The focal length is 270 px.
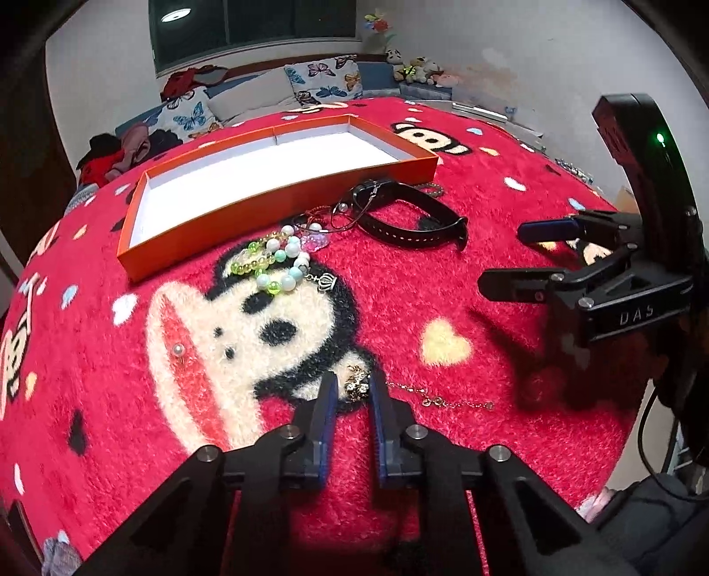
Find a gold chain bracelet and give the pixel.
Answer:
[359, 383]

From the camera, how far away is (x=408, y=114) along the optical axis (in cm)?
43.2

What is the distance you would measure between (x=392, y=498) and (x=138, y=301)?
0.210 m

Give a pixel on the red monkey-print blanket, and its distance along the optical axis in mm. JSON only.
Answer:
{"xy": [443, 275], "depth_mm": 175}

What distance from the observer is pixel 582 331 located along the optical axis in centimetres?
8.0

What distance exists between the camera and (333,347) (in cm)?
14.3

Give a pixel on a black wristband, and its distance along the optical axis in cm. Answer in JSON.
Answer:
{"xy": [412, 217], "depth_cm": 22.1}

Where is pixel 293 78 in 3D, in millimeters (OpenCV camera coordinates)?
(-425, -1570, 1324)

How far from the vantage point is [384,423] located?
0.085m

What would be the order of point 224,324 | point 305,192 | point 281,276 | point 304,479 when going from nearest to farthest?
point 304,479 → point 224,324 → point 281,276 → point 305,192

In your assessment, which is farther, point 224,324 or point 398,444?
point 224,324

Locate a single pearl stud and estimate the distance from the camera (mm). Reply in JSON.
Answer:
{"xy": [178, 350], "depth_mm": 135}

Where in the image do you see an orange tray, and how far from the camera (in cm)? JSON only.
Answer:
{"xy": [284, 197], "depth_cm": 19.2}

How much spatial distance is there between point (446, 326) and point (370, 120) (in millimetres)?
407

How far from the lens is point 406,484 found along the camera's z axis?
6.5 cm

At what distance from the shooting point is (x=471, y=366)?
13.7cm

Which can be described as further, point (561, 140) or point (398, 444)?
point (561, 140)

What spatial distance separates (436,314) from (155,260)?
20.4 cm

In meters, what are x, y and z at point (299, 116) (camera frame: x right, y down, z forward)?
(-0.105, -0.363, 0.414)

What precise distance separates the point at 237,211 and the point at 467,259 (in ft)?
0.565

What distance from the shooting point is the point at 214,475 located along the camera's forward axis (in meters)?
0.057

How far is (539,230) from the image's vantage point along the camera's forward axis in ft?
0.601
